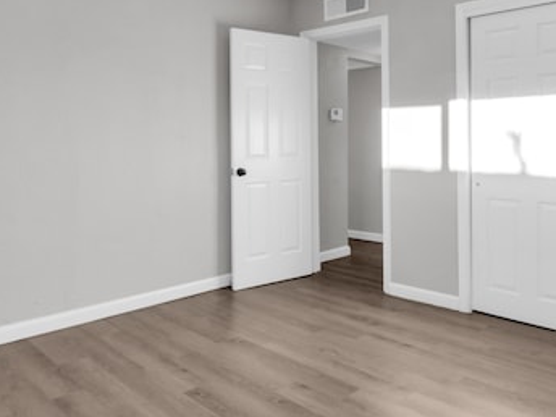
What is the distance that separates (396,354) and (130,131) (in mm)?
2391

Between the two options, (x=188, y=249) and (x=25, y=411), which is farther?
(x=188, y=249)

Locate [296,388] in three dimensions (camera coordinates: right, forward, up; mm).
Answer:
(97, 2673, -882)

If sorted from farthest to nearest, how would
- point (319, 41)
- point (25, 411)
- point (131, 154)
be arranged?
point (319, 41) → point (131, 154) → point (25, 411)

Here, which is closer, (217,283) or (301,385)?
(301,385)

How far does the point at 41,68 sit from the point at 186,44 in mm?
1160

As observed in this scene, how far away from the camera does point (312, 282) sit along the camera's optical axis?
185 inches

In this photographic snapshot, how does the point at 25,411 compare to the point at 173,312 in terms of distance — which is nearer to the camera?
the point at 25,411

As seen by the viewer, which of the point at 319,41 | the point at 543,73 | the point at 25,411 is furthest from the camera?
the point at 319,41

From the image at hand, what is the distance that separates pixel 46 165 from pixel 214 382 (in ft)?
5.92

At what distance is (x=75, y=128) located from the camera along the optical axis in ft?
11.7

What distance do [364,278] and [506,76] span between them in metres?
2.19

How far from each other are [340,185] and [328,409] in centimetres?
351

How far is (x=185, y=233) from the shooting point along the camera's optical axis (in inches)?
167

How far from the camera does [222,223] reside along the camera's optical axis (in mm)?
4501

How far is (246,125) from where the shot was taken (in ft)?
14.3

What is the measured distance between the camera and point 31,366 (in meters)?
3.03

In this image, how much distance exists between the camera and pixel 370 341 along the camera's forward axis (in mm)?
3272

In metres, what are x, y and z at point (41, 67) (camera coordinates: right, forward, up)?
(-1.53, 3.38, 0.92)

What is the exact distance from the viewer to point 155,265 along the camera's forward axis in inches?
161

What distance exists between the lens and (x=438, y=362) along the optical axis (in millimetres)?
2937

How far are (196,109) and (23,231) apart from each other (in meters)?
1.58

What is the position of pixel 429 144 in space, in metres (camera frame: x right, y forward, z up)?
(1.15, 3.87, 0.49)
